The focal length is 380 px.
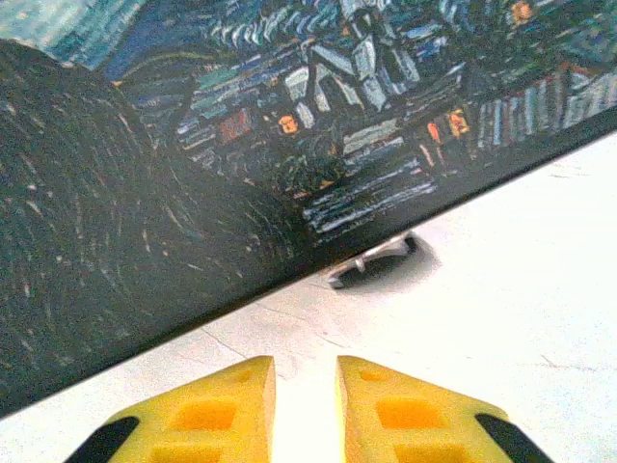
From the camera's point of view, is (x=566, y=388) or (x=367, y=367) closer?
(x=367, y=367)

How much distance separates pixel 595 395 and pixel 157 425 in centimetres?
18.9

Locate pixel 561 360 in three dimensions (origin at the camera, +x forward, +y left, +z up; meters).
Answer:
(0.164, -0.113, -0.056)

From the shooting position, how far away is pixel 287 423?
165mm

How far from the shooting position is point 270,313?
0.532ft

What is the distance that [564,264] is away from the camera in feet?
0.527

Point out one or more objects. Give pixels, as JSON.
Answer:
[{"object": "box", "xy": [241, 145]}, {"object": "padlock", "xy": [393, 249]}]

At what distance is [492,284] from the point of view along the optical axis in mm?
161

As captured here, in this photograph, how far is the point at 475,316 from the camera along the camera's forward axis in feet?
0.532

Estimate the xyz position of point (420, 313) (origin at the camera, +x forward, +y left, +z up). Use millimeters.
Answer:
(162, -51, -34)

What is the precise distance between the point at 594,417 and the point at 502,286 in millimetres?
72

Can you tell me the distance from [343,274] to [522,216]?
0.080 metres

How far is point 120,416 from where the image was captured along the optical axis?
64 millimetres

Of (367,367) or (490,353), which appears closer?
(367,367)

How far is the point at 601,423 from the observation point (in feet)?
0.544

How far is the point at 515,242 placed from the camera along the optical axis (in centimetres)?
16.0

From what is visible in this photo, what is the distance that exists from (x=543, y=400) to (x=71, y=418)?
0.208m

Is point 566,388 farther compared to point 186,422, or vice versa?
point 566,388
